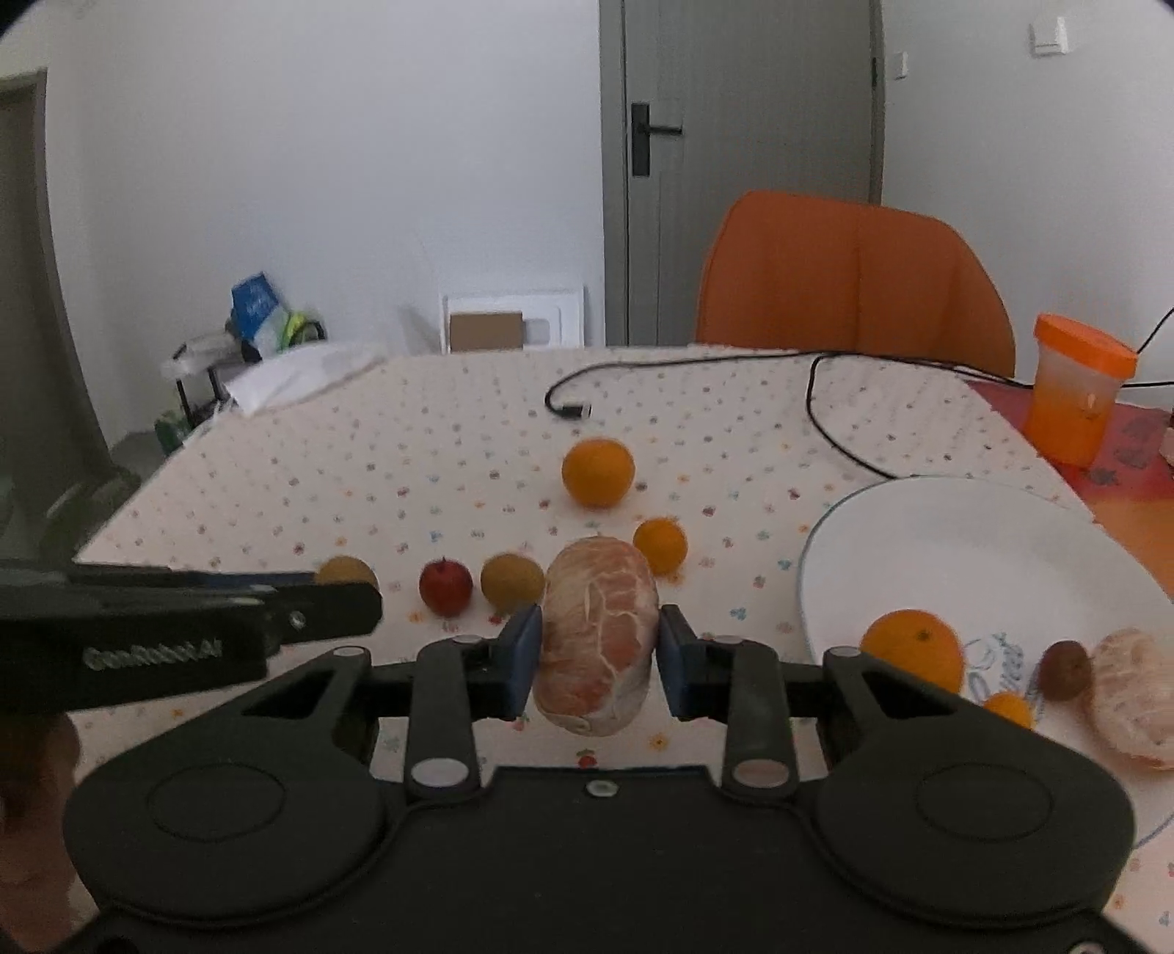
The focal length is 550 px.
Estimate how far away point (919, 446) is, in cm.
35.0
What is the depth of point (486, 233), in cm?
156.4
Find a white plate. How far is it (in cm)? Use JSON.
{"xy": [954, 544], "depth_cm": 23.0}
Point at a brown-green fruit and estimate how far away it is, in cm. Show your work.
Location: (512, 580)
Edge pixels: (483, 595), (540, 567)
Apparent size = sqrt((540 - 483)^2 + (595 - 567)^2) = 64 px
True size: about 2.7 cm
Distance = focal length * true size / apparent size = 550 * 2.7 / 64 = 23.2 cm
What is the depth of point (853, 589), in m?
0.20
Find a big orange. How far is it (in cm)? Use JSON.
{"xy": [596, 472], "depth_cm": 28.2}
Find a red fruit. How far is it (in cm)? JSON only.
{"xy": [445, 585], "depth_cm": 22.2}
